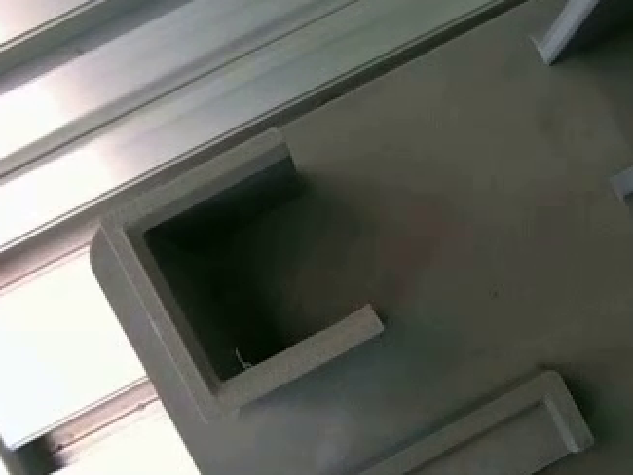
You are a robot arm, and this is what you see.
If I'm looking through this camera, how far away is pixel <51, 378> in meters? Answer in a sentence.
Measured from the camera, pixel <51, 378> is 0.168 metres away.
How far off is pixel <139, 376> from whoever took this picture in meters? Answer in a sentence.
The distance between the lens and pixel <139, 376> is 0.167 metres.
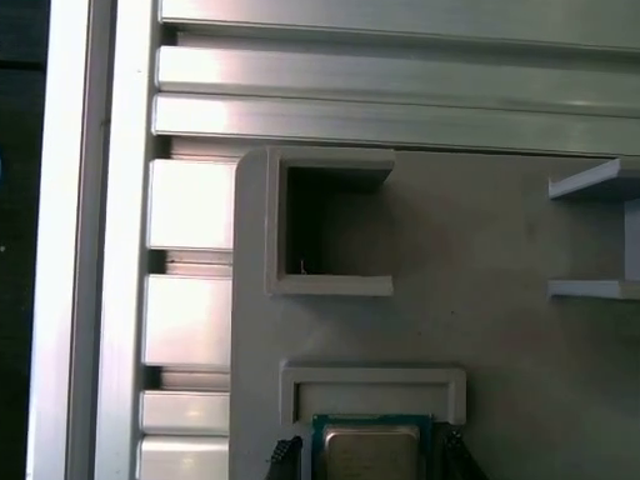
If I'm looking through this camera, how far away is pixel <180, 159> in meters? Answer in a sentence.
Measured from the camera, pixel <180, 159> is 0.175 metres away.
How far off is the cpu at <369, 478> from whoever took this picture in meters? Answer in a sentence.
The distance between the lens and the cpu at <369, 478> is 0.146 metres.
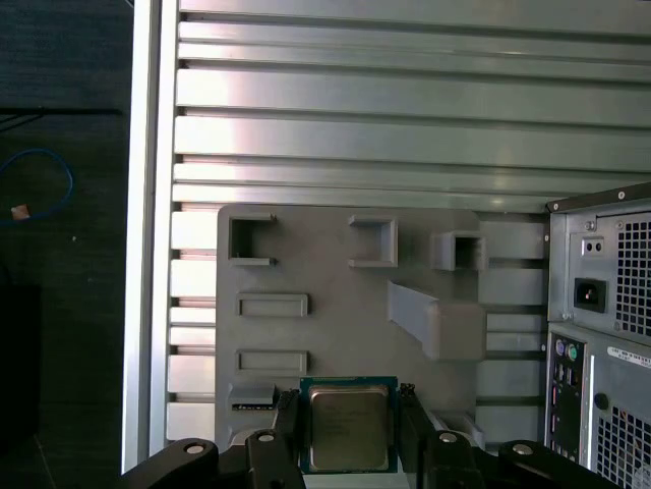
If I'm looking through this camera, how far away is the slatted metal table at <356, 102> in meters? Answer in a sentence.
Measured from the camera, the slatted metal table at <356, 102> is 0.339 metres away.
How far off is the cpu at <348, 426> from whoever took this picture in meters? Answer in a sentence.
The distance between the lens and the cpu at <348, 426> is 0.144 metres.
